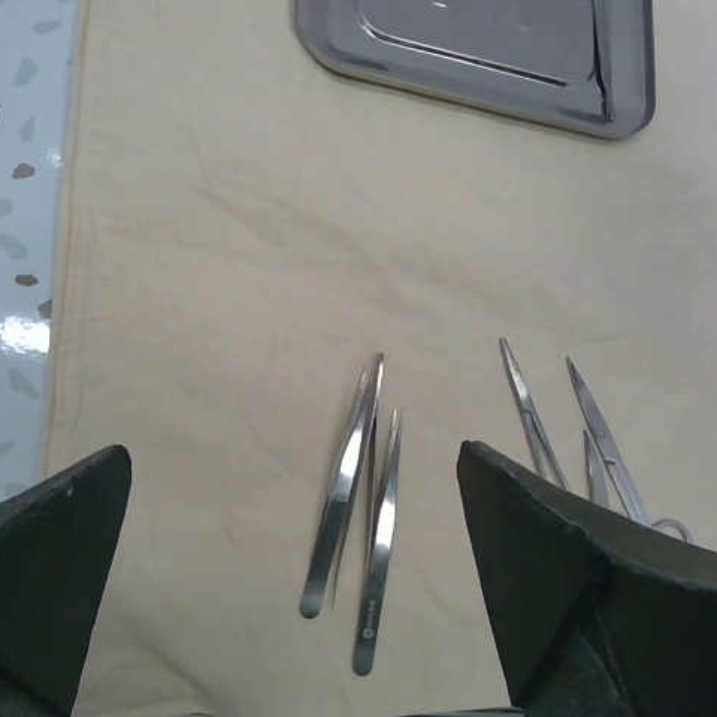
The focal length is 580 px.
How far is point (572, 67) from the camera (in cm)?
38.1
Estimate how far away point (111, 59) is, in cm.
31.1
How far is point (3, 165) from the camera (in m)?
0.290
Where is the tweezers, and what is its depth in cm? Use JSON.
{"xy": [357, 433], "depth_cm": 30.1}
